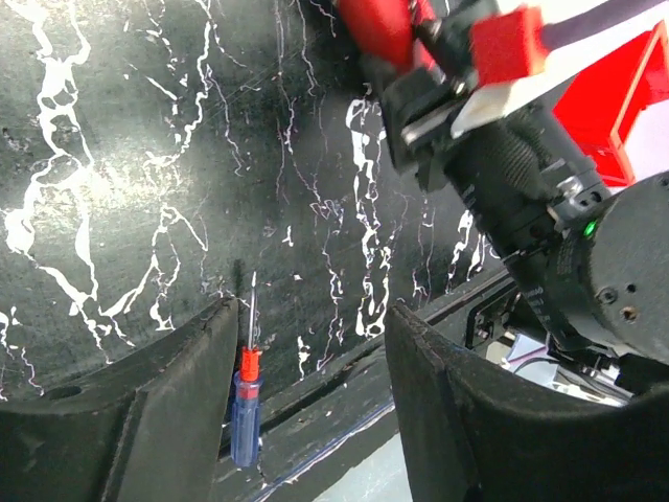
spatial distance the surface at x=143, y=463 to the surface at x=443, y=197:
39.0 centimeters
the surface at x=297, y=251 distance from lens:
32.4 centimeters
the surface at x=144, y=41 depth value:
21.3 centimeters
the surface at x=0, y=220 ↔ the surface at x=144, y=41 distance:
10.7 centimeters
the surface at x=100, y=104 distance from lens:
20.9 centimeters
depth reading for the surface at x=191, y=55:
23.1 centimeters
